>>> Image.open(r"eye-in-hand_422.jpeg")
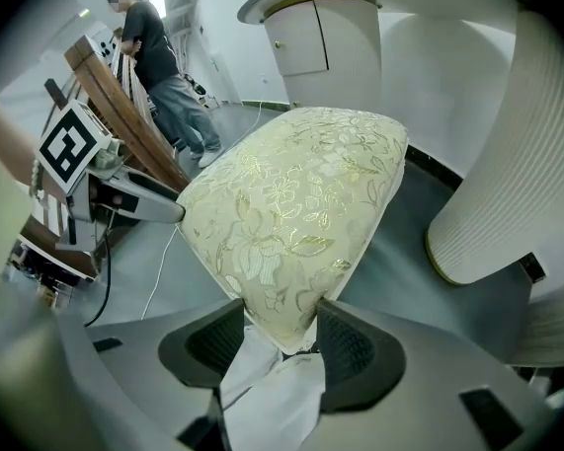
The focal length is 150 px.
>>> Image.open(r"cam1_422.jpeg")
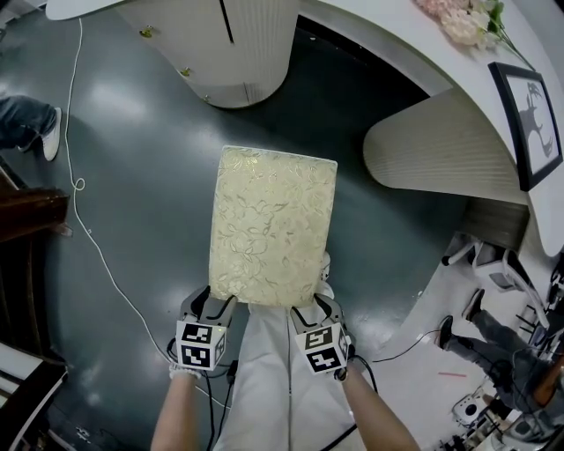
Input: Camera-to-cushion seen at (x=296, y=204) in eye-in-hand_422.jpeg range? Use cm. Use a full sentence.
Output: From the lens, the cushion seen at (x=296, y=204) in eye-in-hand_422.jpeg is about 12.0 cm away.
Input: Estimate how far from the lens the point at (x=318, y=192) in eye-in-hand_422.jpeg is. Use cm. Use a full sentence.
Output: The point at (x=318, y=192) in eye-in-hand_422.jpeg has a depth from the camera of 12.1 cm.
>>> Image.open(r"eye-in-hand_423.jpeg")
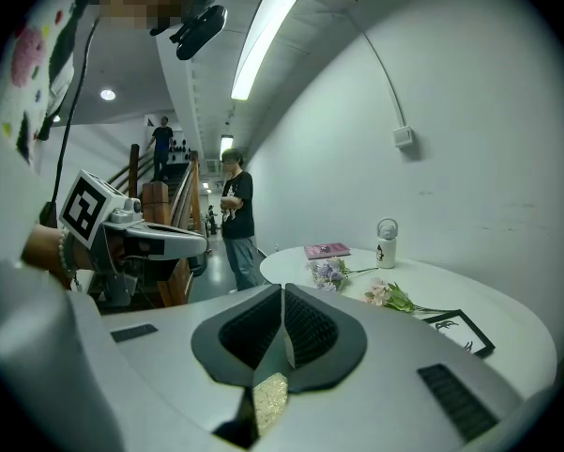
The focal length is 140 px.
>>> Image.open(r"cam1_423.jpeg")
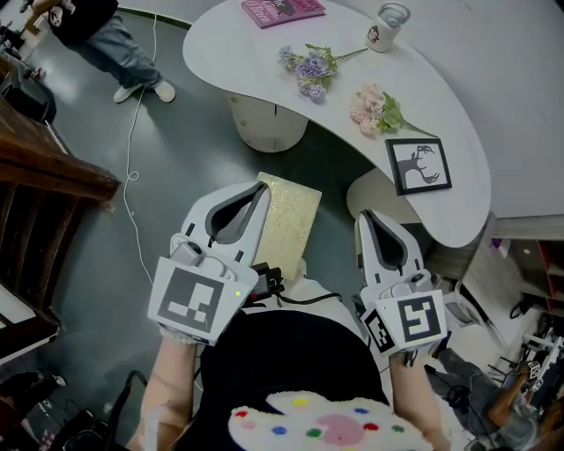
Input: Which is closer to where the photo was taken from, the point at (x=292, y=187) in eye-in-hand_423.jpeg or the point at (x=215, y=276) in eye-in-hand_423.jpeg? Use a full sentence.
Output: Between the point at (x=292, y=187) in eye-in-hand_423.jpeg and the point at (x=215, y=276) in eye-in-hand_423.jpeg, the one that comes first in depth is the point at (x=292, y=187) in eye-in-hand_423.jpeg.
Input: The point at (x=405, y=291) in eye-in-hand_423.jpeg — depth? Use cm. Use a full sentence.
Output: The estimated depth of the point at (x=405, y=291) in eye-in-hand_423.jpeg from the camera is 35.1 cm.
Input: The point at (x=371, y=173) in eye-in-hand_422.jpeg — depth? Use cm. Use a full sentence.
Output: The point at (x=371, y=173) in eye-in-hand_422.jpeg is at a depth of 12.1 cm.
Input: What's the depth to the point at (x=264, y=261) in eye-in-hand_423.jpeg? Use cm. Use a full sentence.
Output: The distance from the camera to the point at (x=264, y=261) in eye-in-hand_423.jpeg is 77.3 cm.
